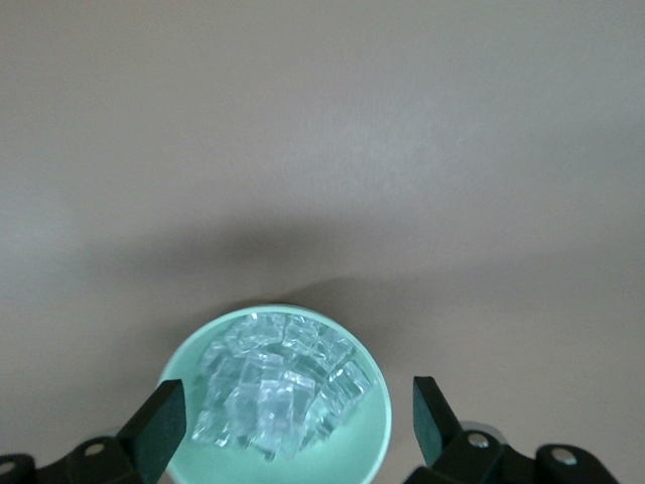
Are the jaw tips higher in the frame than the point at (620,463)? Yes.
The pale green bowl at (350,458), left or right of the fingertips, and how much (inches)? Relative to the jaws, the side-to-side position of the pale green bowl at (350,458) is 1.1 in right.
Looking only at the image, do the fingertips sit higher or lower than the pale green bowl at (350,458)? In the image, the fingertips appear higher than the pale green bowl at (350,458).
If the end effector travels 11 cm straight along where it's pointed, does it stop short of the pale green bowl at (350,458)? no
